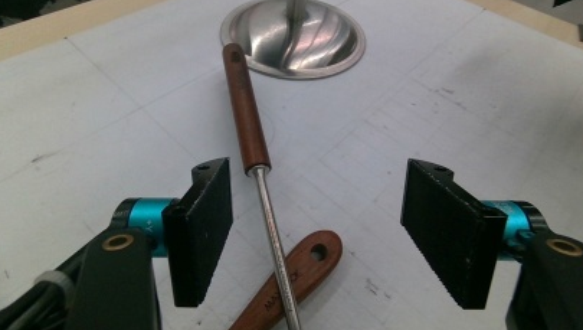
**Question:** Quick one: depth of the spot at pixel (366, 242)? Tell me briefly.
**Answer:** 19.4 centimetres.

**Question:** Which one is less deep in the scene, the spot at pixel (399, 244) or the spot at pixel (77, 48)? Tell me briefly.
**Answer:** The spot at pixel (399, 244) is the nearer one.

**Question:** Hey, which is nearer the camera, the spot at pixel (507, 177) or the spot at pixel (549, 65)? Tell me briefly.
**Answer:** It's the spot at pixel (507, 177).

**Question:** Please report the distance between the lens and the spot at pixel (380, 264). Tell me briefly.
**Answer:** Somewhere near 18.6 centimetres.

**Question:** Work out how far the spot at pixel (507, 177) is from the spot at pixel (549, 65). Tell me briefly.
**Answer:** ~18.0 centimetres

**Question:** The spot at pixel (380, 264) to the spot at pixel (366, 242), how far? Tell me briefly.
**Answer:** Close to 1.5 centimetres.

